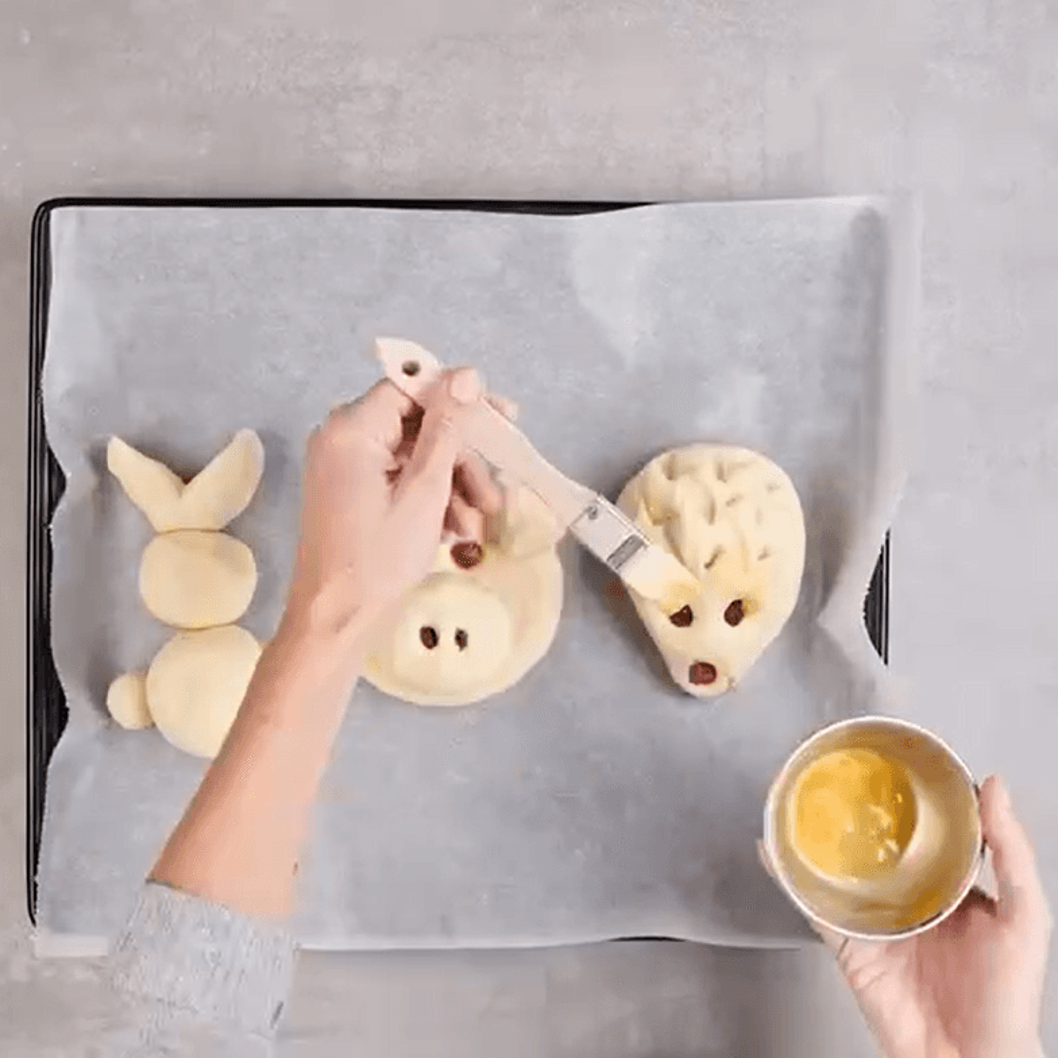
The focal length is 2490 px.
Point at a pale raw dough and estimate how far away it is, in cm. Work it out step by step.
Position in the image: (721, 552)
Edges: (710, 444), (726, 690)
Apparent size = sqrt((726 - 710)**2 + (690 - 444)**2) = 247 px
Real size ~ 12.6 cm
Distance from the camera = focal length * real size / apparent size = 2490 * 12.6 / 247 = 127.0 cm
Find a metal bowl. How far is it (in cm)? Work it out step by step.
Position in the image: (921, 860)
Edges: (848, 935), (923, 730)
Apparent size = sqrt((923 - 848)**2 + (935 - 730)**2) = 218 px
Real size ~ 10.6 cm
Distance from the camera = focal length * real size / apparent size = 2490 * 10.6 / 218 = 121.1 cm
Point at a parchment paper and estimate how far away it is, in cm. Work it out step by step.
Position in the image: (599, 408)
Edges: (53, 644), (896, 441)
Apparent size = sqrt((896 - 53)**2 + (644 - 441)**2) = 867 px
Real size ~ 45.6 cm
Distance from the camera = focal length * real size / apparent size = 2490 * 45.6 / 867 = 131.0 cm
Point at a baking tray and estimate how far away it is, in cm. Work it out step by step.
Position in the image: (53, 481)
Edges: (26, 589), (640, 204)
Apparent size = sqrt((640 - 26)**2 + (589 - 204)**2) = 725 px
Real size ~ 38.3 cm
Distance from the camera = focal length * real size / apparent size = 2490 * 38.3 / 725 = 131.5 cm
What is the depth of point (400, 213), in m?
1.311
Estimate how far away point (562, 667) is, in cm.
130.6
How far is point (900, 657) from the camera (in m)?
1.341
